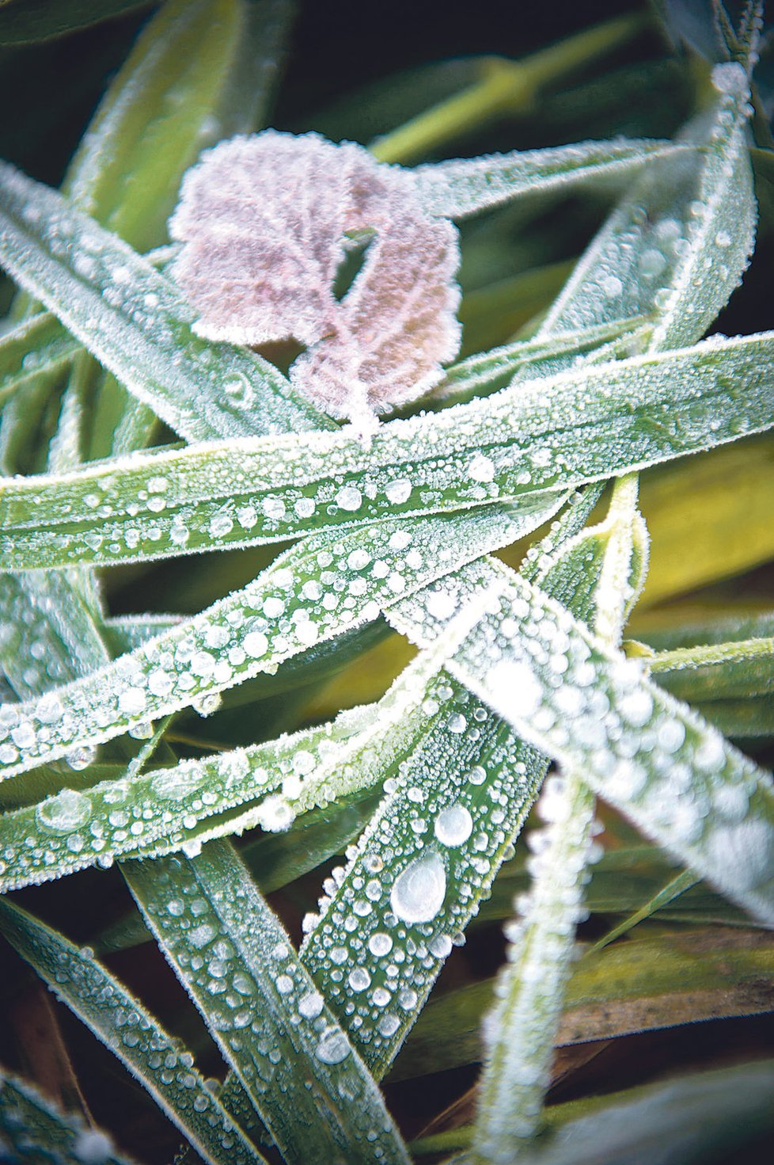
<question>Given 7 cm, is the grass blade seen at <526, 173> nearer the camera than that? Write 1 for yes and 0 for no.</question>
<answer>1</answer>
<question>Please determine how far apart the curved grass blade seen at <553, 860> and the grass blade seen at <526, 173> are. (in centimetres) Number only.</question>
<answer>4.2</answer>
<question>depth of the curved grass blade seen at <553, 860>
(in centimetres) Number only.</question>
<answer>3.4</answer>
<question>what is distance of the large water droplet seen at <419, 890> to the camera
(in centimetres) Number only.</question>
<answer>3.7</answer>
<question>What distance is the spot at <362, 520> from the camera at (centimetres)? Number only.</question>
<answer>3.8</answer>
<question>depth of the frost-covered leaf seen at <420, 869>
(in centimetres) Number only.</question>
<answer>3.7</answer>
